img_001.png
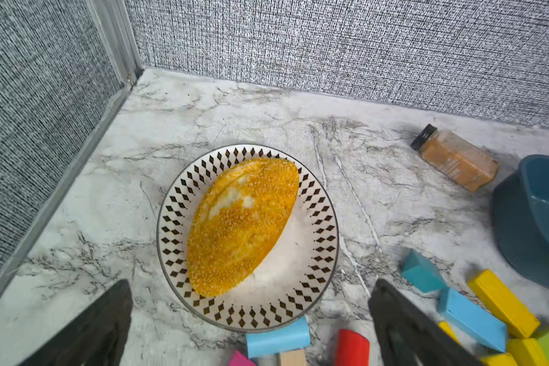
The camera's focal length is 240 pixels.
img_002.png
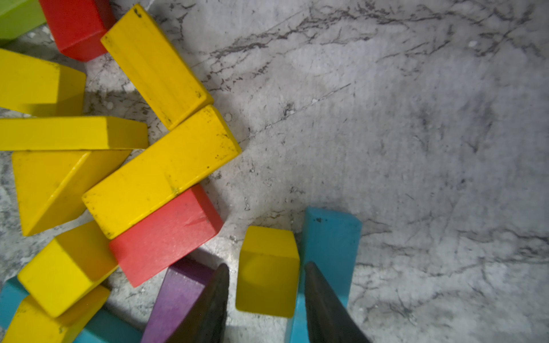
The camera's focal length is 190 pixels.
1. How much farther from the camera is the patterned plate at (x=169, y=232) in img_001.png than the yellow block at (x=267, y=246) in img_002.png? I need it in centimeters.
17.0 cm
